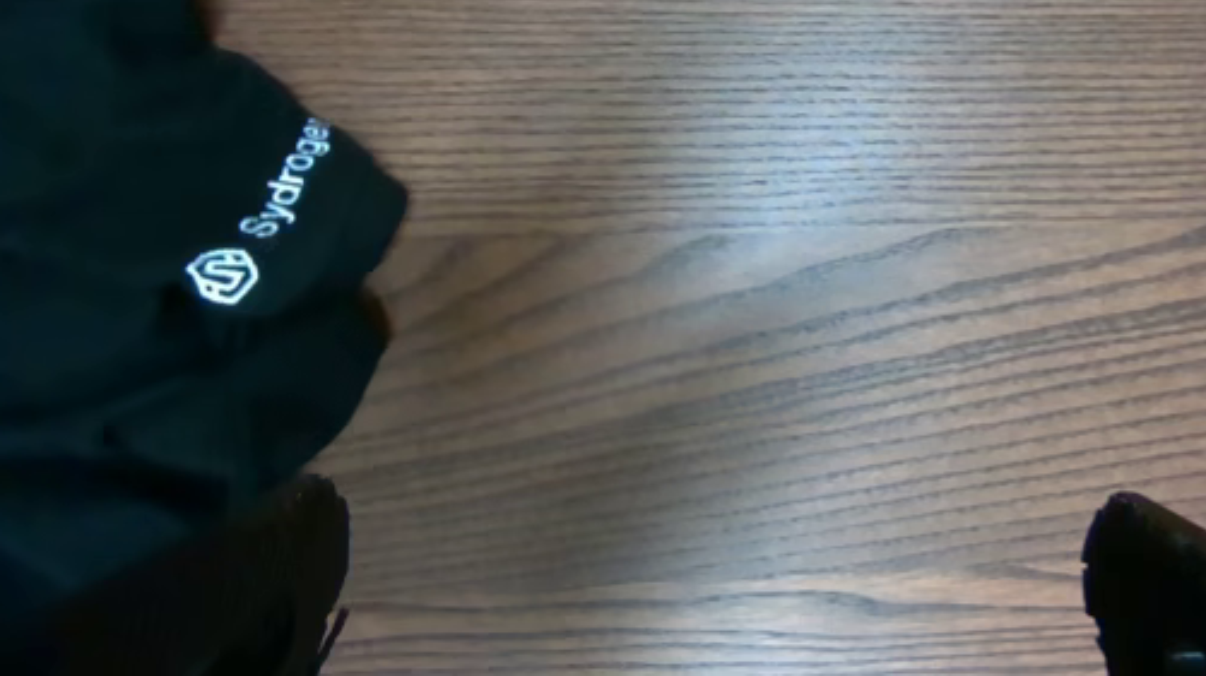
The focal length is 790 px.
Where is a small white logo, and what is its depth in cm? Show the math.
Position in the image: (225, 270)
Edge pixels: (197, 289), (253, 261)
Size in the image = sqrt((253 - 197)**2 + (289 - 261)**2) = 63 px
True size ~ 1.7 cm
Distance from the camera = focal length * true size / size in the image = 790 * 1.7 / 63 = 21.3 cm
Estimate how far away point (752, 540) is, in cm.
26.8
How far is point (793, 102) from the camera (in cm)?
26.4
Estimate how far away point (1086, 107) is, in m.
0.27
